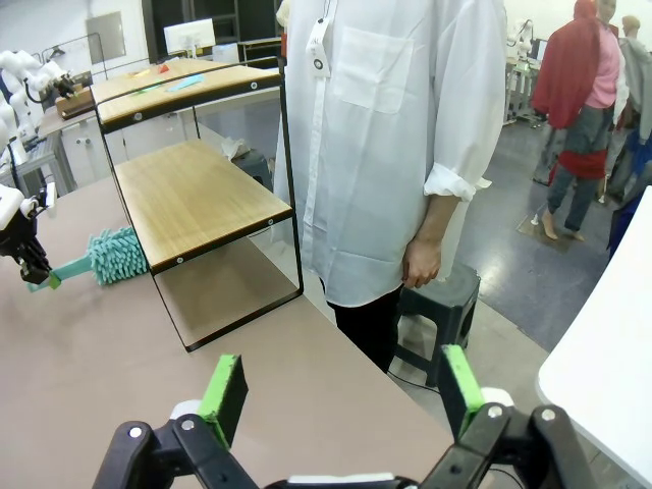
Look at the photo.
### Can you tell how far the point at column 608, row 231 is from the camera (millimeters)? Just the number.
2106

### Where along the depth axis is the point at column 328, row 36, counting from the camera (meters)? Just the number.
0.557

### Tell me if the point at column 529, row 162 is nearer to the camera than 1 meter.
no

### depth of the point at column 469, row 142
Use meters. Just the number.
0.501

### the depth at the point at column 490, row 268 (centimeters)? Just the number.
186.1

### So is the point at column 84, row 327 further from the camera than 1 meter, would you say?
no

